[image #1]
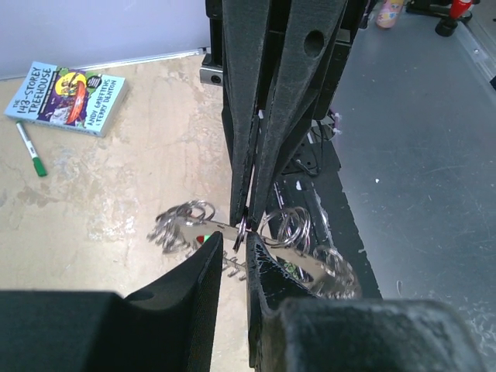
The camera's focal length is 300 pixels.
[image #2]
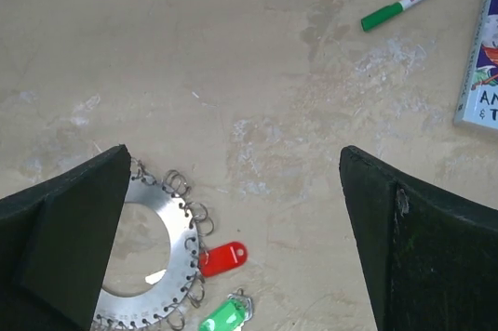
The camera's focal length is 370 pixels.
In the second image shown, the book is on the right.
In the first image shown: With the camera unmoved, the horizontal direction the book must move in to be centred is right.
